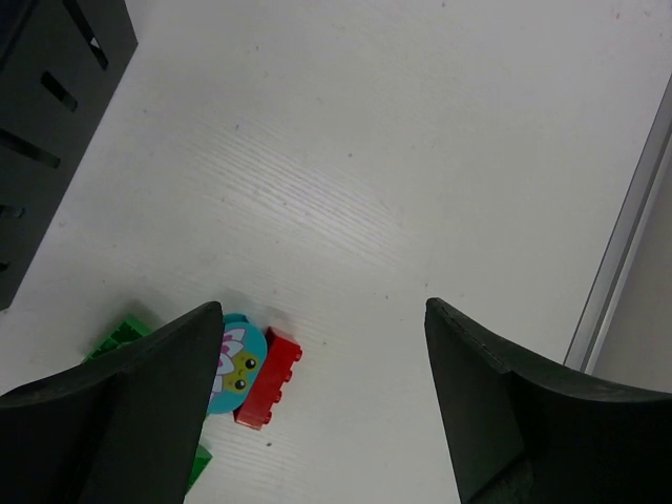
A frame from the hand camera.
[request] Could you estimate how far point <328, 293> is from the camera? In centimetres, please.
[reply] 32.4cm
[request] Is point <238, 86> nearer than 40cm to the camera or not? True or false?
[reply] true
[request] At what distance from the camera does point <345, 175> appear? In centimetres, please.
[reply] 32.4cm
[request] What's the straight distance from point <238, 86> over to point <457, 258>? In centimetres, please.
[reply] 22.4cm
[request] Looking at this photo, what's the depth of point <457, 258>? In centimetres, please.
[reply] 36.2cm
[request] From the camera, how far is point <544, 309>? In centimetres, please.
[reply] 39.8cm
